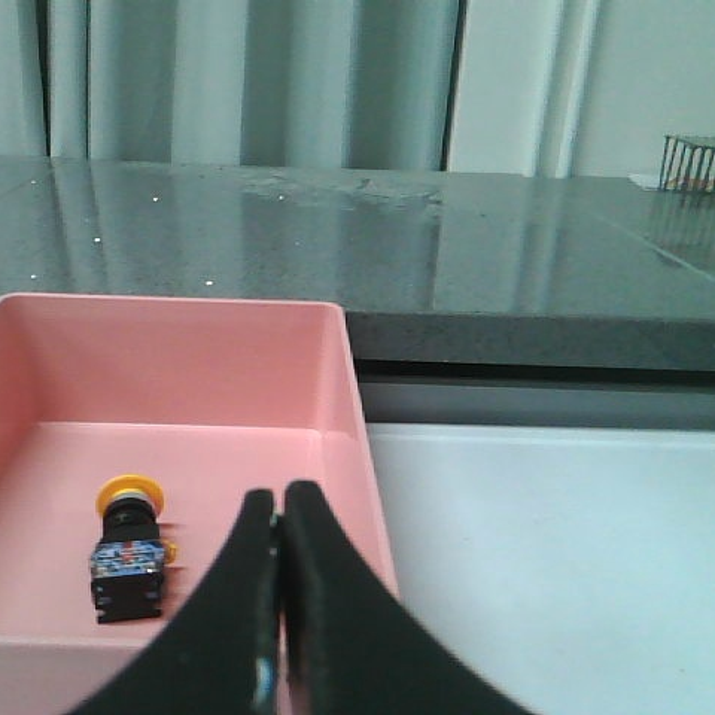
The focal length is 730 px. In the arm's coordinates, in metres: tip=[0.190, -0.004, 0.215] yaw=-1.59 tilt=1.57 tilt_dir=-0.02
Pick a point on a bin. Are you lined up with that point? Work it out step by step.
Bin: pixel (349, 388)
Going straight down, the gripper lands: below the image
Gap right in the image: about 0.040 m
Gap up in the image: about 0.277 m
Image right, in the arm's axes = (cos(yaw), sin(yaw)) = (cos(-1.59), sin(-1.59)) = (-0.019, -1.000)
Image up, in the arm's axes = (-sin(yaw), cos(yaw)) = (1.000, -0.019)
Move = gap right * image right + gap up * image up = 0.040 * (-0.019, -1.000) + 0.277 * (1.000, -0.019) = (0.276, -0.045) m
Goal = tip + move = (0.190, -0.004) + (0.276, -0.045) = (0.466, -0.049) m
Length of the move = sqrt(0.276^2 + (-0.045)^2) = 0.280 m
Lined up (within 0.02 m)? 0.280 >= 0.02, so no
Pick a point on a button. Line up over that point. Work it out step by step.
Button: pixel (130, 545)
Going straight down, the gripper lands: below the image
Gap right in the image: about -0.074 m
Gap up in the image: about 0.220 m
Image right, in the arm's axes = (cos(yaw), sin(yaw)) = (cos(-1.59), sin(-1.59)) = (-0.019, -1.000)
Image up, in the arm's axes = (-sin(yaw), cos(yaw)) = (1.000, -0.019)
Move = gap right * image right + gap up * image up = -0.074 * (-0.019, -1.000) + 0.220 * (1.000, -0.019) = (0.221, 0.070) m
Goal = tip + move = (0.190, -0.004) + (0.221, 0.070) = (0.411, 0.066) m
Length of the move = sqrt(0.221^2 + 0.070^2) = 0.232 m
Lined up before moving (within 0.02 m)? 0.232 >= 0.02, so no
